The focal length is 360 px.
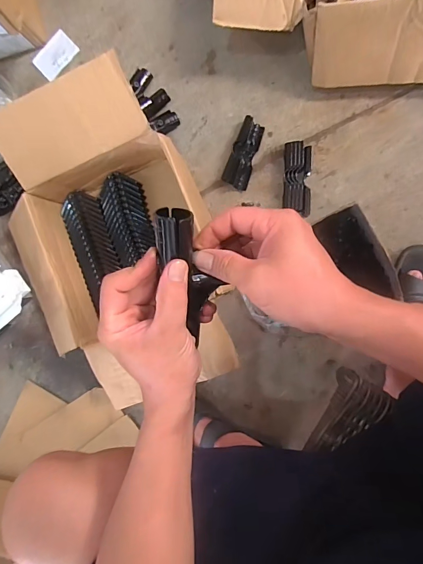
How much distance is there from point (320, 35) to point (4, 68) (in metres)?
0.70

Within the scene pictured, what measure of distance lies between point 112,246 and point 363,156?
53.0cm

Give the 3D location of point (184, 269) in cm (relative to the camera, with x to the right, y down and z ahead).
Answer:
(-2.2, -1.0, 29.6)

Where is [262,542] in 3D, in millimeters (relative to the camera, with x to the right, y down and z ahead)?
(63, 319, 440)

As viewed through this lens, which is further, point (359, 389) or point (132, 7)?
point (132, 7)

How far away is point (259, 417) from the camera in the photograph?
0.76m

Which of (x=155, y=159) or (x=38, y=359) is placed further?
(x=38, y=359)

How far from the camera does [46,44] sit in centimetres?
81.3

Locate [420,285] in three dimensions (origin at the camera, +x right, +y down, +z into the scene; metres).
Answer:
(0.373, 0.006, 0.642)

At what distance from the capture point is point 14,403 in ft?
2.83

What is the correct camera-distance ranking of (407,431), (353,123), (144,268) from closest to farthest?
(144,268)
(407,431)
(353,123)

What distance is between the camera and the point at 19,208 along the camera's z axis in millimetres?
699

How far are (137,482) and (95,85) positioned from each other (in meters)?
0.61

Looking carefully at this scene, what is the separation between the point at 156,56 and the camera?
76.6 cm

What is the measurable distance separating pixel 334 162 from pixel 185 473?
608 millimetres

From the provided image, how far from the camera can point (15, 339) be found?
844 millimetres

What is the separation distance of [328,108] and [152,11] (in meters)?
0.43

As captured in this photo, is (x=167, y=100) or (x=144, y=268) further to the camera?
(x=167, y=100)

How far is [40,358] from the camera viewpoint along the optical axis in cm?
83.2

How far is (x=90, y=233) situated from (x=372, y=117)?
607 mm

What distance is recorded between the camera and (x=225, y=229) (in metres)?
0.31

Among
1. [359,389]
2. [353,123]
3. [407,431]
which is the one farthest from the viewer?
[353,123]

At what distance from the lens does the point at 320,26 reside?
1.961 ft
